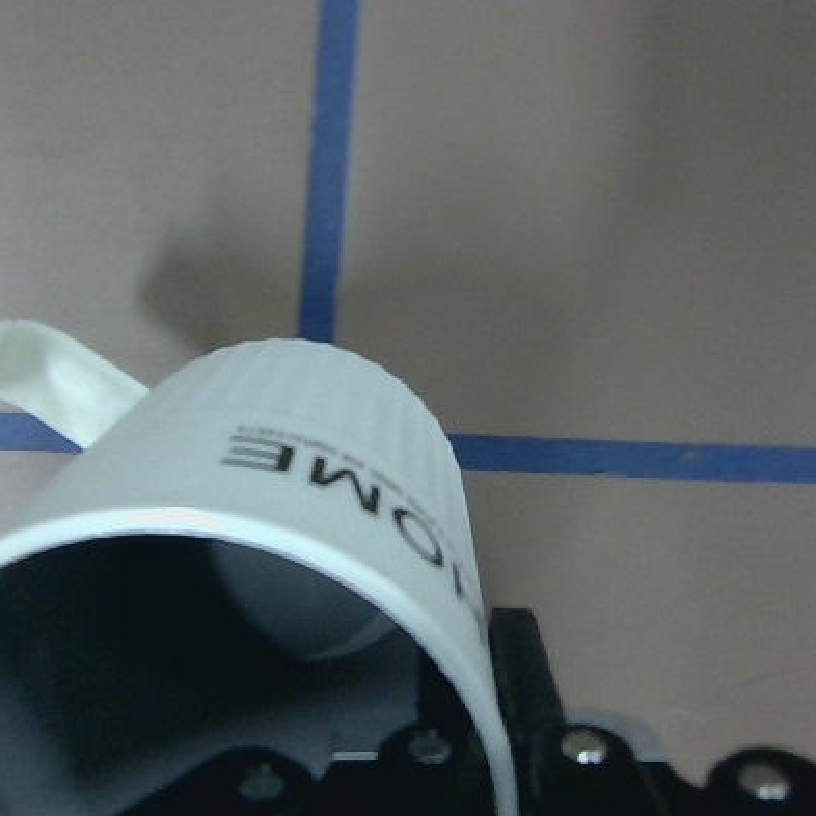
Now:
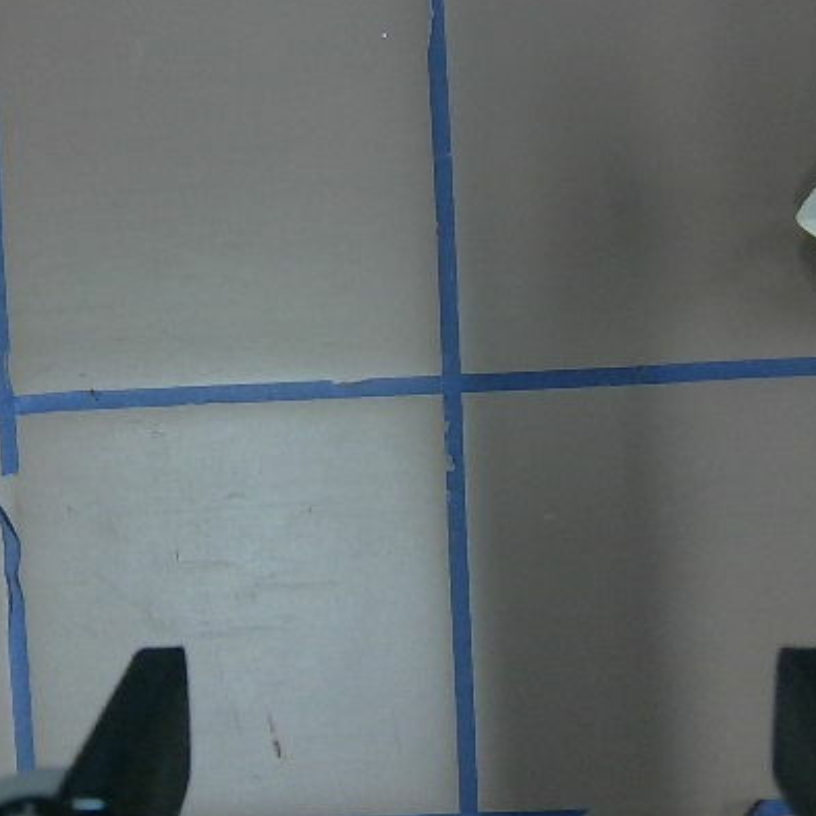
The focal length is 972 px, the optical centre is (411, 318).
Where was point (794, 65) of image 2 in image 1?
out of view
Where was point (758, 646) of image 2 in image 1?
out of view
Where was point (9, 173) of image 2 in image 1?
out of view
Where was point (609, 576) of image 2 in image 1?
out of view
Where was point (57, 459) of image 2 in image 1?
out of view
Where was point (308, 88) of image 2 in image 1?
out of view
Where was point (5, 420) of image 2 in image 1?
out of view
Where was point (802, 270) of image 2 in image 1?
out of view
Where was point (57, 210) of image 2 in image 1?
out of view
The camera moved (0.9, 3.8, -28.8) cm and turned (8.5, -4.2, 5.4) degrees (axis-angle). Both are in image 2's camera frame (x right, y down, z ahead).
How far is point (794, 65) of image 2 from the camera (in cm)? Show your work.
Match in image 1: out of view, so can't triangulate
Estimated depth ≈ 50.0 cm
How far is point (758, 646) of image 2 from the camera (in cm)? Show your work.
Match in image 1: out of view, so can't triangulate
Estimated depth ≈ 52.5 cm
